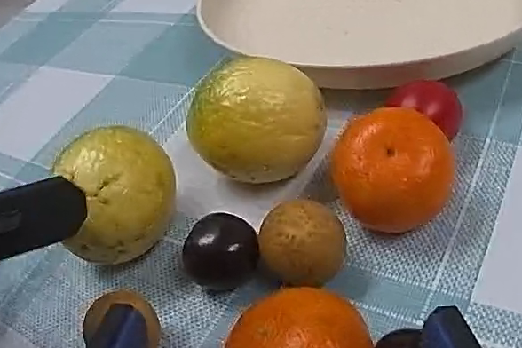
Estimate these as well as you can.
Scanning this photo from top to bottom, which of the red tomato at [426, 104] or the dark plum do you reach last?
the dark plum
Shove the dark plum away from the red tomato at [426, 104]: does it go left or right in this picture?
left
Would the red tomato at [426, 104] be cut away before the middle if you cropped the photo bit by bit from its right side?
yes
A point further along the ray from the dark plum past the brown longan lies on which side of the brown longan, right or left?
right
